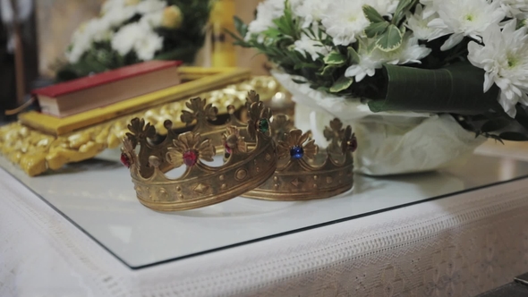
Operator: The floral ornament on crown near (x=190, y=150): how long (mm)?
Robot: 51 millimeters
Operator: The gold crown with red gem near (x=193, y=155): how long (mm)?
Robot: 157 millimeters
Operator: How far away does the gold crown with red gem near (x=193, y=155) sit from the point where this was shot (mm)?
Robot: 848 millimeters
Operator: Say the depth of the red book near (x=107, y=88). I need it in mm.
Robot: 1163 millimeters
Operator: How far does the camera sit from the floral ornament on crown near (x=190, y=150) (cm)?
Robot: 84.8 centimeters
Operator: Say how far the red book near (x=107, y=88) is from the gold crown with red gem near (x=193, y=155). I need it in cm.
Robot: 36.2 centimeters
